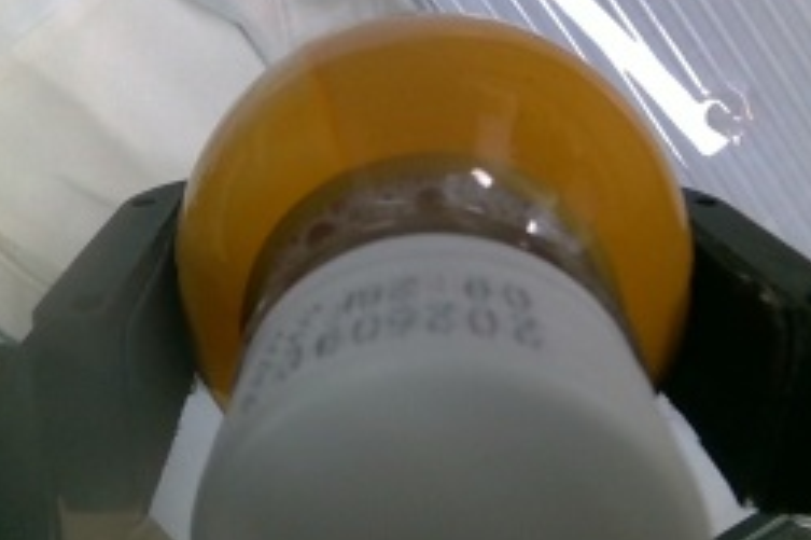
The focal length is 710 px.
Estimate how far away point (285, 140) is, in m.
0.078
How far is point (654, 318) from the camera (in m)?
0.082
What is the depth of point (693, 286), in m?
0.087
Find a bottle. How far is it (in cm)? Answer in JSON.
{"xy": [434, 234], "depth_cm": 6.7}
